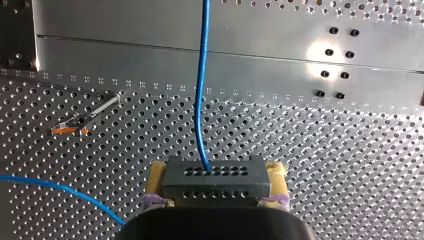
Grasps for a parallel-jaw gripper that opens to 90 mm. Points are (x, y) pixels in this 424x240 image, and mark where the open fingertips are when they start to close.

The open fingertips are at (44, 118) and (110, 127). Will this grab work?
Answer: Yes

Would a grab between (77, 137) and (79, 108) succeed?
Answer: Yes

